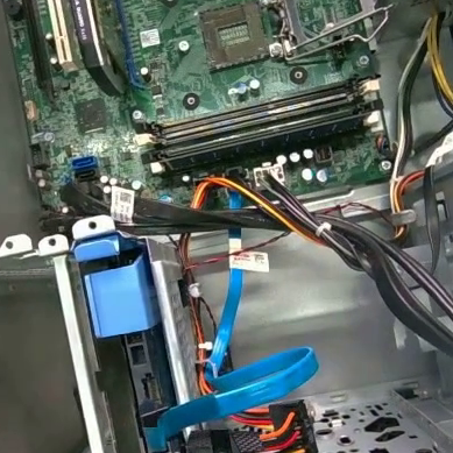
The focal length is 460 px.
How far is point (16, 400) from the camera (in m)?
0.244
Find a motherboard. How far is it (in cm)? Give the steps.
Pixel: (156, 91)
Edge pixels: (24, 100), (377, 81)
Apparent size = √((377 - 24)² + (100 - 81)²) = 354 px
True size ≈ 24.4 cm
Depth = focal length × true size / apparent size = 460 × 24.4 / 354 = 31.7 cm
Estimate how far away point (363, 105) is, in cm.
29.6
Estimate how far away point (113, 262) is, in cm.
19.2
